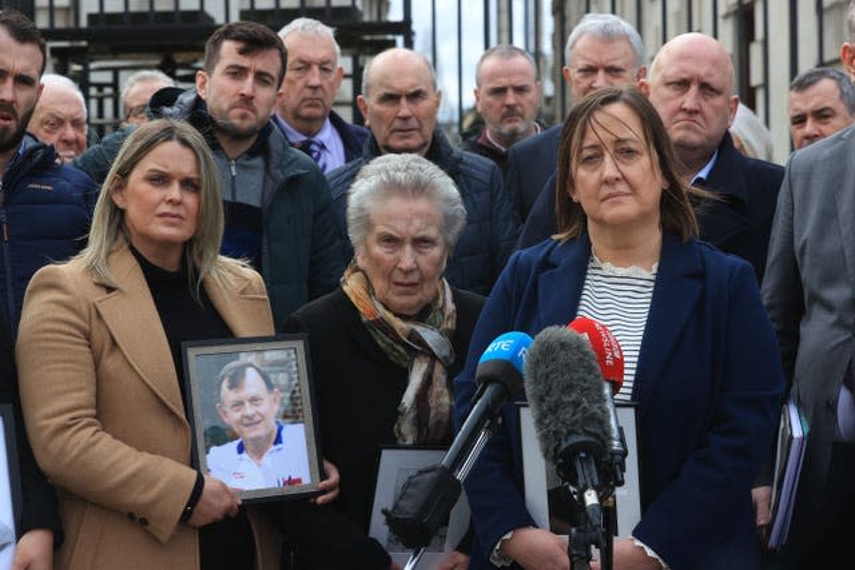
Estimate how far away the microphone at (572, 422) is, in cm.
429.8
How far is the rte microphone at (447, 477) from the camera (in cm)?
437.8
